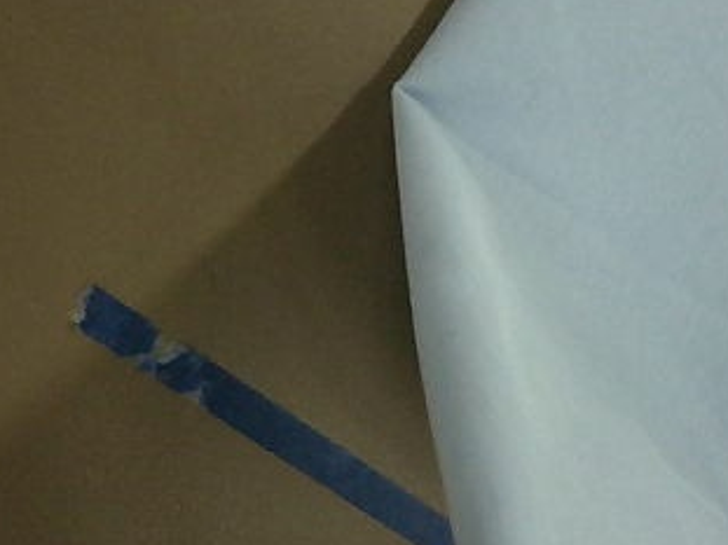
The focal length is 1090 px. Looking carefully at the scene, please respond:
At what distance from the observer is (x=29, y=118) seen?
0.223 meters

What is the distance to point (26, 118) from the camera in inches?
8.77

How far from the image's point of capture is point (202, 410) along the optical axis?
0.252 meters

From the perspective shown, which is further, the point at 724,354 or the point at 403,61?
the point at 724,354

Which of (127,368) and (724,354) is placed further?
(724,354)

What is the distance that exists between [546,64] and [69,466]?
142 millimetres

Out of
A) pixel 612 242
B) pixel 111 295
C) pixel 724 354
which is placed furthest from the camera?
pixel 724 354

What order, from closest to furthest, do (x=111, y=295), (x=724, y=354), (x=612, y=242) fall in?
(x=111, y=295) < (x=612, y=242) < (x=724, y=354)

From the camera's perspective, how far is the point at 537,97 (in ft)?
0.849

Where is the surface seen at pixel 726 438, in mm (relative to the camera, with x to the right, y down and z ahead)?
(102, 47, 305)

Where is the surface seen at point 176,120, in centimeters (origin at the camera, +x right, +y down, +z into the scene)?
(-4.0, -3.2, 23.3)

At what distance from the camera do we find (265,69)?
0.235m

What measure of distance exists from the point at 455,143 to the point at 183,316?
0.242 ft

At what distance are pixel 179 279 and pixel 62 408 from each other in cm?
3.7

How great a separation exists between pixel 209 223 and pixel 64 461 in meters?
0.061

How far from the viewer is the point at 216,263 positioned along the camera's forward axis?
244 mm

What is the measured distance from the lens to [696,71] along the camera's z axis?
0.271m

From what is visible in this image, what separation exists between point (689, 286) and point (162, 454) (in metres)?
0.143

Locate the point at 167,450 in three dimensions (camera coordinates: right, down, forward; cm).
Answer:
(-4.4, 4.0, 25.2)

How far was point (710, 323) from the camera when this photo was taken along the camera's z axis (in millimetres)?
295

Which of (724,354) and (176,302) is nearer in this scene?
(176,302)

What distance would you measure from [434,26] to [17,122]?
0.303 ft

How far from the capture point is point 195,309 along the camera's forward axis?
0.245 meters
